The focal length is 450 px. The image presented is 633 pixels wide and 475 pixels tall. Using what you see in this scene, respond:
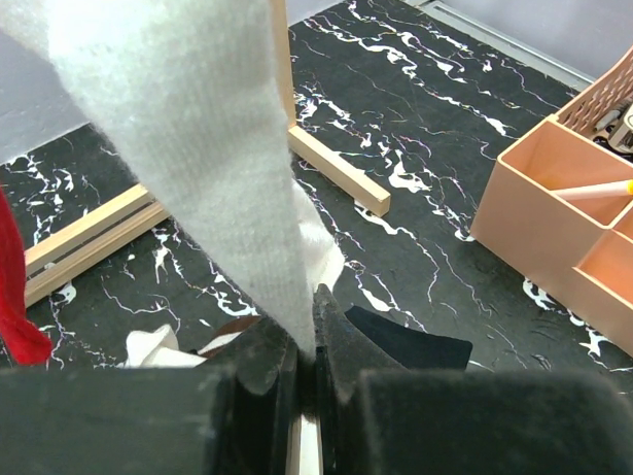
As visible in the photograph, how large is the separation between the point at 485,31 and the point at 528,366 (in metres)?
0.452

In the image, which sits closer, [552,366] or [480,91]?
[552,366]

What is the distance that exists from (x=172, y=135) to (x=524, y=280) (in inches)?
13.72

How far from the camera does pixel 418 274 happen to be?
0.362 m

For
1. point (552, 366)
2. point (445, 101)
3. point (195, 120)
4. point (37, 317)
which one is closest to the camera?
point (195, 120)

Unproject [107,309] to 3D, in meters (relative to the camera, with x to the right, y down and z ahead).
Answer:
(-0.167, 0.058, 0.353)

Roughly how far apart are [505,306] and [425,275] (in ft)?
0.212

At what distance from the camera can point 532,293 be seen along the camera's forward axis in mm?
348

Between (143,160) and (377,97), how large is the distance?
1.507ft

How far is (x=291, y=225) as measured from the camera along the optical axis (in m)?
0.082

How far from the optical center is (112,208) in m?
0.356

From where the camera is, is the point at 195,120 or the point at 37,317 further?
the point at 37,317

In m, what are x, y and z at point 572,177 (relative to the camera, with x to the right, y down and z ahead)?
(0.196, -0.046, 0.338)

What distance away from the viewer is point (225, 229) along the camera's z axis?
77 millimetres

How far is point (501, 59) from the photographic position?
20.71 inches

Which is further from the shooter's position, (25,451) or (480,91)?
(480,91)

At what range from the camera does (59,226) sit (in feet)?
1.328

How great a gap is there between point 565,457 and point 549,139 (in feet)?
1.178

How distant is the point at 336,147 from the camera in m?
0.450

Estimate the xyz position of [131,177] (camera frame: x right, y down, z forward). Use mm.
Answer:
(-182, -59, 437)

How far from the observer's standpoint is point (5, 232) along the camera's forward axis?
0.567 ft

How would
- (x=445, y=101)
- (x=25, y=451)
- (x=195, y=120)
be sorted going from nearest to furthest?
(x=25, y=451), (x=195, y=120), (x=445, y=101)

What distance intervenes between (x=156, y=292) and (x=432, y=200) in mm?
252
